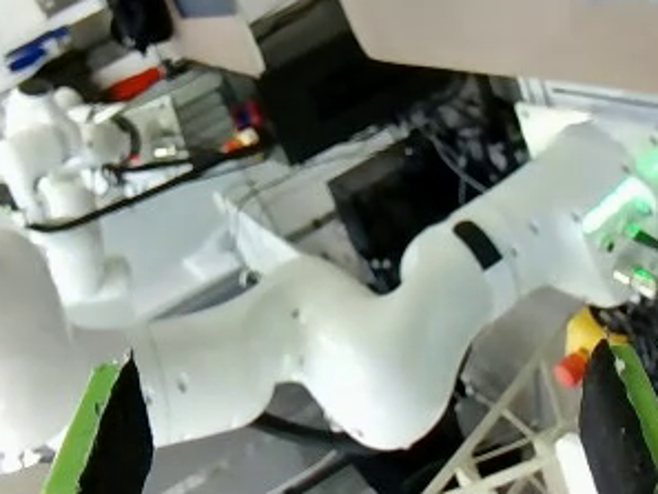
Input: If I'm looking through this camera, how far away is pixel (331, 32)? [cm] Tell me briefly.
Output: Around 187 cm.
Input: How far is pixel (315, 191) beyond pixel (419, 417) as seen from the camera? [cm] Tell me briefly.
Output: Something like 224 cm.
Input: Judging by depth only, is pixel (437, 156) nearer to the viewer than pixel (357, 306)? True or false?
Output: False
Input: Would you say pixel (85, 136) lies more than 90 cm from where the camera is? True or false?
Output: True
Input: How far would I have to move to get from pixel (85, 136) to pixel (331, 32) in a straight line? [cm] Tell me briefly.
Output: Close to 63 cm.
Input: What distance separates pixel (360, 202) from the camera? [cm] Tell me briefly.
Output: I'd say 291 cm.
